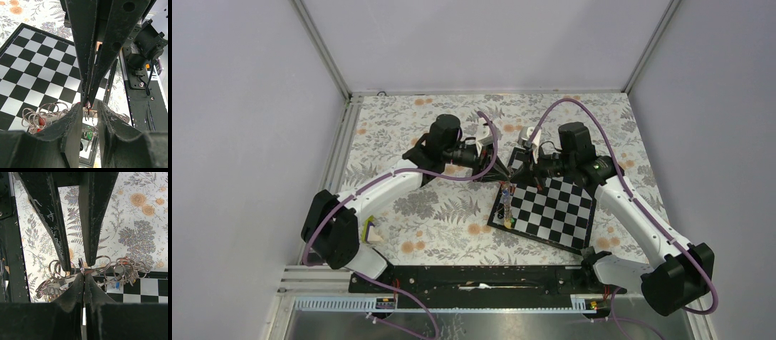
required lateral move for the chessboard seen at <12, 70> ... left
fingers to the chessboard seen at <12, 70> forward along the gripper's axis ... 190 millimeters
